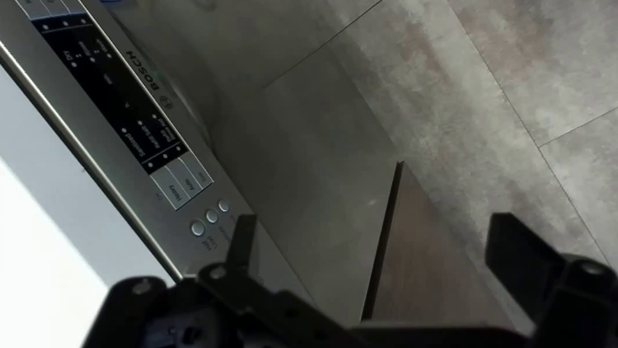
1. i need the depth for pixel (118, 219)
252 millimetres
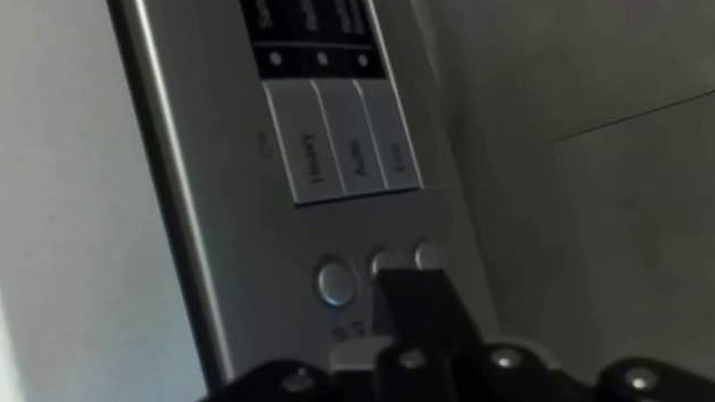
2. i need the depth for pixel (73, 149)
145 millimetres
